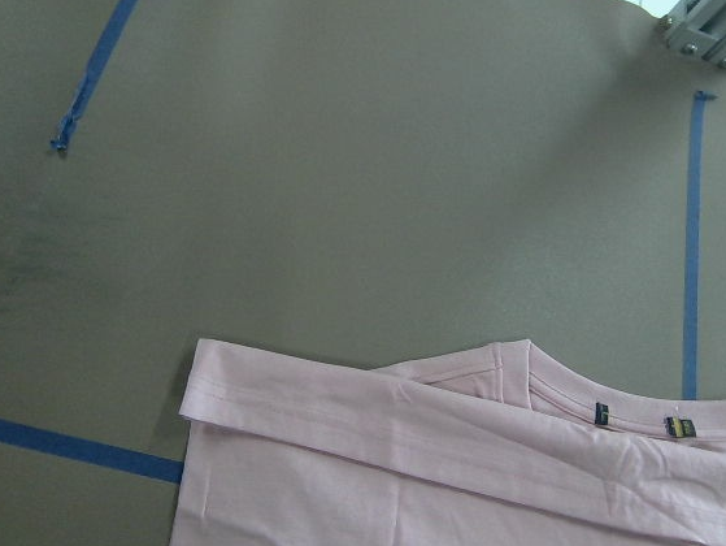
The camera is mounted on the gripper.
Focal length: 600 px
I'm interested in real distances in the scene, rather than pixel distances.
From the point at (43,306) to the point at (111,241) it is 47 millimeters.
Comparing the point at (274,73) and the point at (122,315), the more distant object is the point at (274,73).
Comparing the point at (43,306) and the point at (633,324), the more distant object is the point at (633,324).
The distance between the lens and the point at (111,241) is 332 millimeters.
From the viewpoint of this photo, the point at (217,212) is 349 millimeters away.
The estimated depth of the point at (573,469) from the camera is 334 millimeters.
